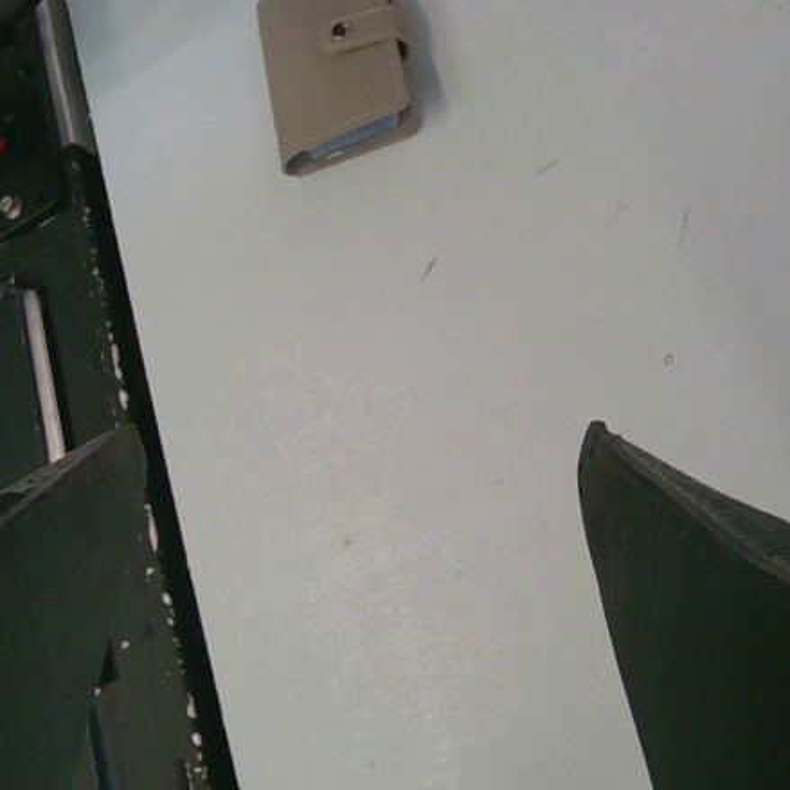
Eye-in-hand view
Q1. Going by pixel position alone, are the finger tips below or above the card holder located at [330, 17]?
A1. below

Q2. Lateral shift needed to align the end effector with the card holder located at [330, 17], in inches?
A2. 0.7 left

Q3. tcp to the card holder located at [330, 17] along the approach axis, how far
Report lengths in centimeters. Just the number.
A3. 30.9

